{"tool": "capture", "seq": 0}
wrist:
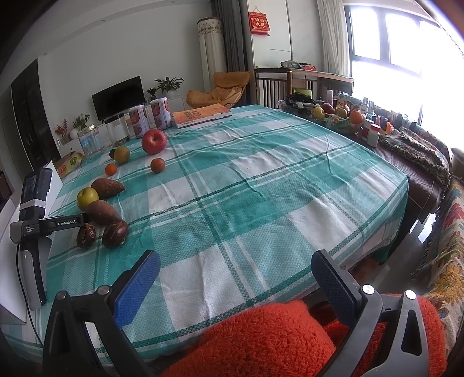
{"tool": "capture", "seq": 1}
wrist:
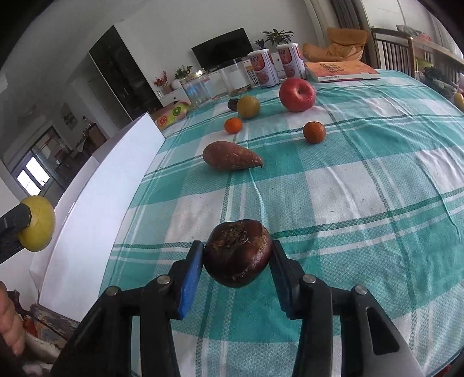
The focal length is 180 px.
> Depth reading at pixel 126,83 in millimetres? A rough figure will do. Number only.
2478
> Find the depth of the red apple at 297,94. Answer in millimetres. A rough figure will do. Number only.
269
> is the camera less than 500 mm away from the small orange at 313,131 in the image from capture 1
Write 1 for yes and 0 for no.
1
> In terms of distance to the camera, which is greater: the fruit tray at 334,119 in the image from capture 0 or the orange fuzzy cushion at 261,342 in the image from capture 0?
fruit tray
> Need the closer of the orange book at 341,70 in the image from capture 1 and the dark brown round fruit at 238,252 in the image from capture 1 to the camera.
dark brown round fruit
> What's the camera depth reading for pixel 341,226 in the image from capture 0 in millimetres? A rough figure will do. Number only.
201
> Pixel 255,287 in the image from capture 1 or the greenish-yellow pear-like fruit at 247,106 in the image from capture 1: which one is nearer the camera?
pixel 255,287 in the image from capture 1
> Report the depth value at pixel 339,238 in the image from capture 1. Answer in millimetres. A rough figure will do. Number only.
131
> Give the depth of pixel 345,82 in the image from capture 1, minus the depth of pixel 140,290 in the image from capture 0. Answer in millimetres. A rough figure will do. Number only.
261
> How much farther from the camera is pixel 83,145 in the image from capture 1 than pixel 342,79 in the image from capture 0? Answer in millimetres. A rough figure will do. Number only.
1231
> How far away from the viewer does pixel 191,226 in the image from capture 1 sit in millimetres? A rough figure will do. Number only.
210
